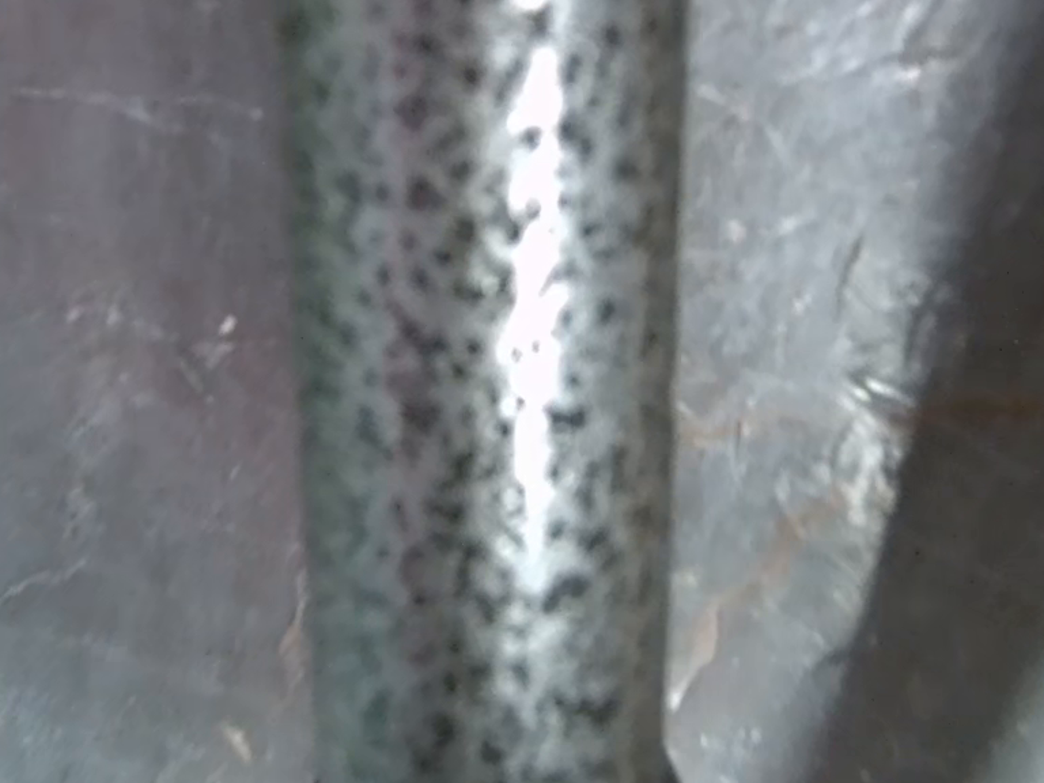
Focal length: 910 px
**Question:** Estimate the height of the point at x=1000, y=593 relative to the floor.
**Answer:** 0 mm

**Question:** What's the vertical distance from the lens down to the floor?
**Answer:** 87 mm

